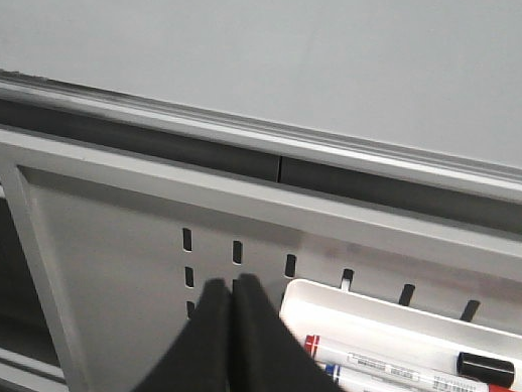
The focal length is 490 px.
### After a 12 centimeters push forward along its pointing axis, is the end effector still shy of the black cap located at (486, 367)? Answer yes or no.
yes

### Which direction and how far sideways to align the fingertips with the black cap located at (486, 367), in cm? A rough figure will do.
Estimate: 17 centimeters to the right.

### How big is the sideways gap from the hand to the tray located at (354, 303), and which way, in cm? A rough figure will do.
Close to 9 centimeters to the right.

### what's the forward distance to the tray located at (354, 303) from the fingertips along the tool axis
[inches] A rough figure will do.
8 inches.

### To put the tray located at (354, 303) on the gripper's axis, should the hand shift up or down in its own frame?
It's down in the gripper's frame.

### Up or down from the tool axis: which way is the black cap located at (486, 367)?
Go down.

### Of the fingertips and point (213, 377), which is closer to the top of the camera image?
The fingertips are closer to the top edge than point (213, 377).

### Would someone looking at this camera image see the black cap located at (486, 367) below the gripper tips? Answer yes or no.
Yes.

